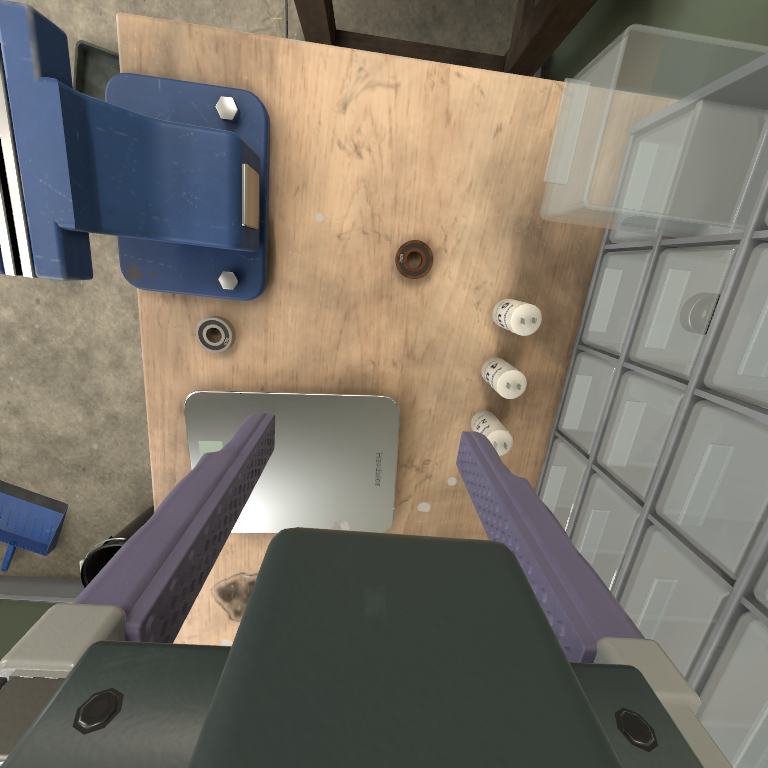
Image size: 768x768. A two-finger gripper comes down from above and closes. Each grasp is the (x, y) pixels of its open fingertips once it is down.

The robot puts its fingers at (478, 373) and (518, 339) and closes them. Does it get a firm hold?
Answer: No

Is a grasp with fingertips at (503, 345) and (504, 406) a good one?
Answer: Yes

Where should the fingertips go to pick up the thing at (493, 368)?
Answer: [[485, 396], [520, 357]]

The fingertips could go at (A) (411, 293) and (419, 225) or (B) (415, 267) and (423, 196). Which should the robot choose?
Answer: A

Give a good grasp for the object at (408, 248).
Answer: [[409, 228], [416, 289]]

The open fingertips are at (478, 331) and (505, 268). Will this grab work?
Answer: No

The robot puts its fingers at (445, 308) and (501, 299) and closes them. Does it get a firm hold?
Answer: No

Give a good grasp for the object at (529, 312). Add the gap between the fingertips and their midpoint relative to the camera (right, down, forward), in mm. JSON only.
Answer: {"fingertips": [[505, 341], [527, 290]], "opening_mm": 50, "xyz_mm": [123, -63, 352]}

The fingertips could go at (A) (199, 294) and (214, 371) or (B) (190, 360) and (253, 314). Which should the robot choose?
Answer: B

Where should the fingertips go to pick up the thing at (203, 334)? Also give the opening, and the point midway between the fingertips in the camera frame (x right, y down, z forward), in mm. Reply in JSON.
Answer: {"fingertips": [[203, 306], [232, 358]], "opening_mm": 56, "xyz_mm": [-164, -50, 374]}

